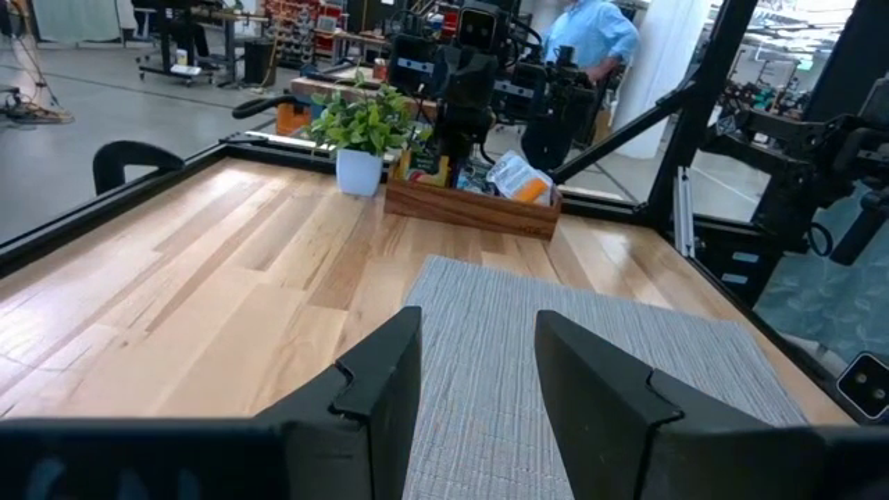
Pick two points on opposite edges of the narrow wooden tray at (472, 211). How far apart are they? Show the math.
Physical span ~ 24.3 cm
Edge pixels: (385, 196), (559, 215)
Span in pixels = sqrt((559 - 385)**2 + (215 - 196)**2) = 175 px
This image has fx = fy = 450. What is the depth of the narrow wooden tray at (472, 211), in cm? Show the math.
Distance = focal length * physical span / span in pixels = 450 * 24.3 / 175 = 62.5 cm
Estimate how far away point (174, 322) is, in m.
0.351
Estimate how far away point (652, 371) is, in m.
0.074
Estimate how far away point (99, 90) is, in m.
4.229
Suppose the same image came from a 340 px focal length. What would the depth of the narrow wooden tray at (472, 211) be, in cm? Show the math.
Distance = focal length * physical span / span in pixels = 340 * 24.3 / 175 = 47.2 cm
